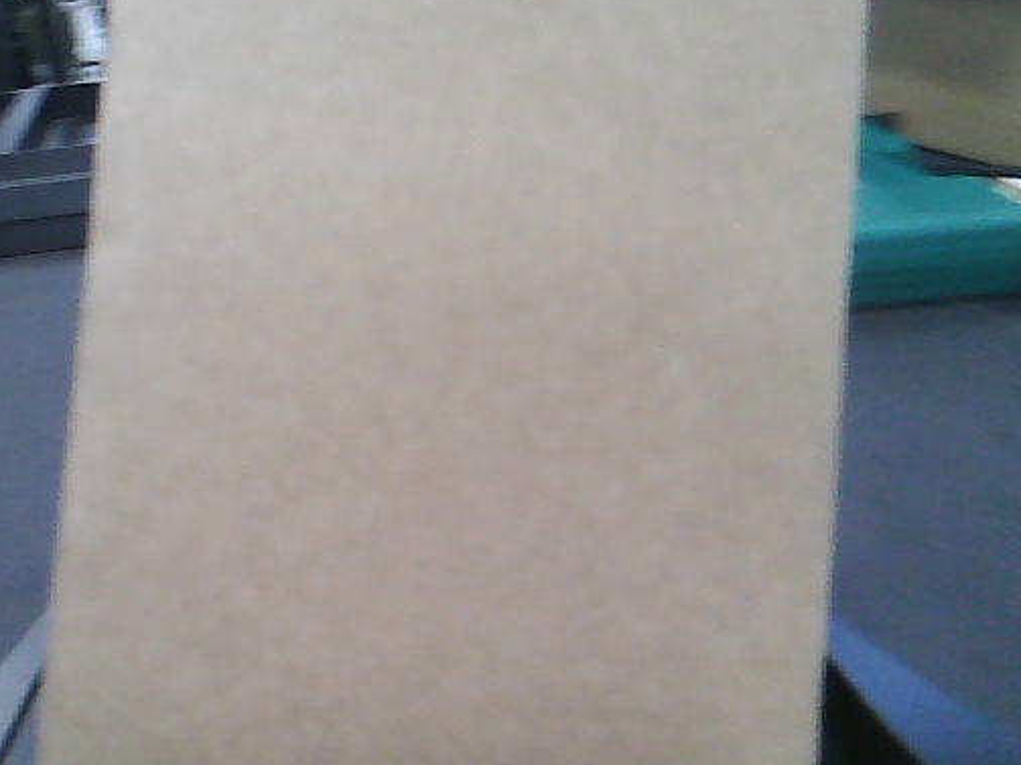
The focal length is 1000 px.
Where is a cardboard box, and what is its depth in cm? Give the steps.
Location: (443, 414)
Opposite edges: (76, 369), (836, 418)
Span in the image = sqrt((836 - 76)^2 + (418 - 369)^2) = 762 px
Physical span: about 5.7 cm
Distance = focal length * physical span / span in the image = 1000 * 5.7 / 762 = 7.5 cm
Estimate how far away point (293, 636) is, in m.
0.075
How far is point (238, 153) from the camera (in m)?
0.076
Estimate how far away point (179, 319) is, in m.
0.076
